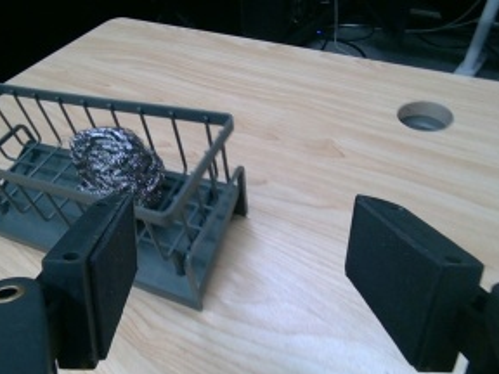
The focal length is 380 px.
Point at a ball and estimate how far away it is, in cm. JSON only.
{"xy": [115, 163], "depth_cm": 24.0}
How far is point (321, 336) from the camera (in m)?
0.245
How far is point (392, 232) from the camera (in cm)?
8.2
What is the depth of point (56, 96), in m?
0.306
